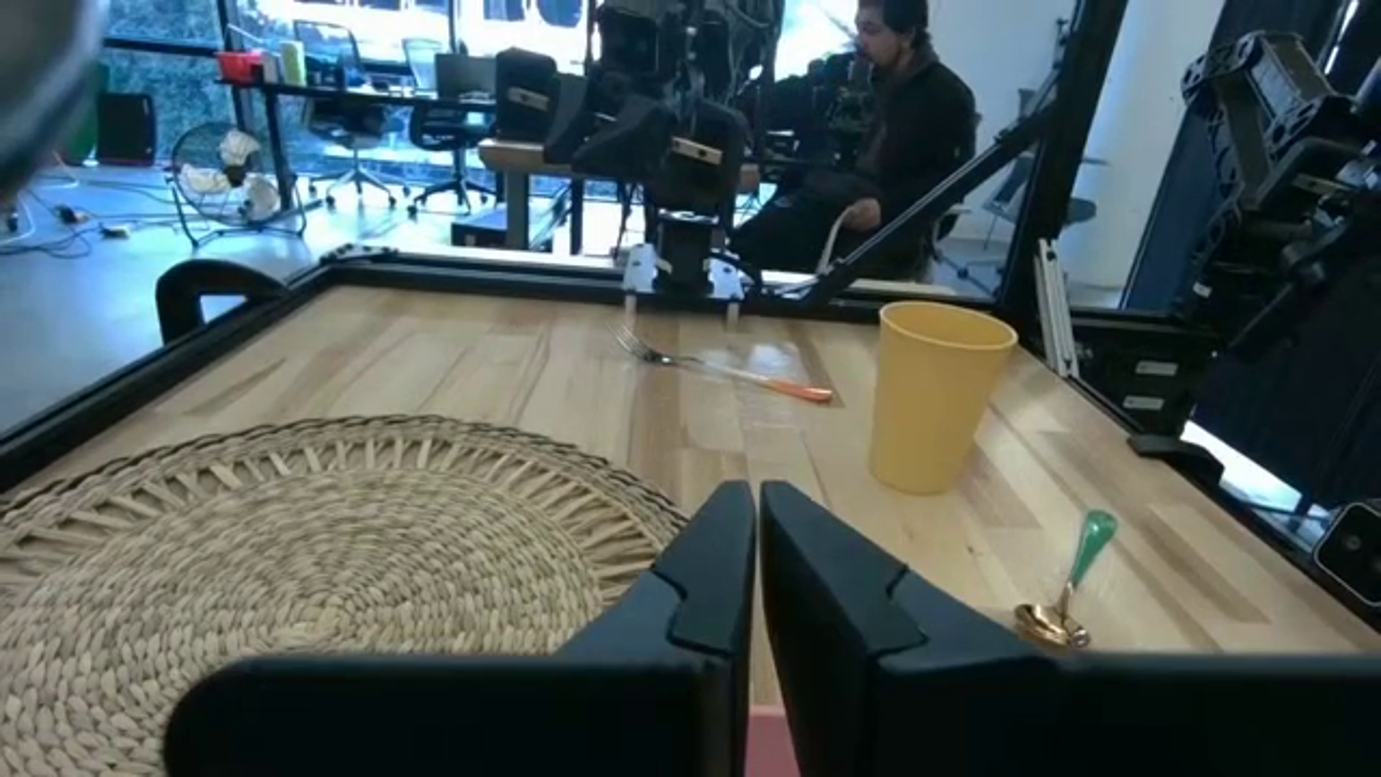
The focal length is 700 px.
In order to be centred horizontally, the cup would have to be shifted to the left.
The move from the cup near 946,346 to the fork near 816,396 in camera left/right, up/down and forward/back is 2 inches left, 1 inch down and 7 inches forward.
